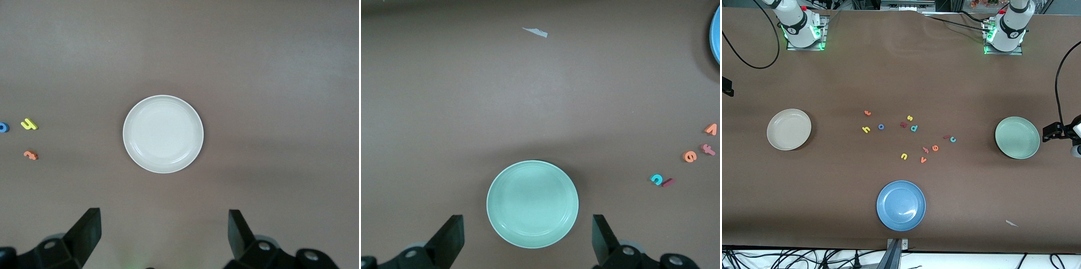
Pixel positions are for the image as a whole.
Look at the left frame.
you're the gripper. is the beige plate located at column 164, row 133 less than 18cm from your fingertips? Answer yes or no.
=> no
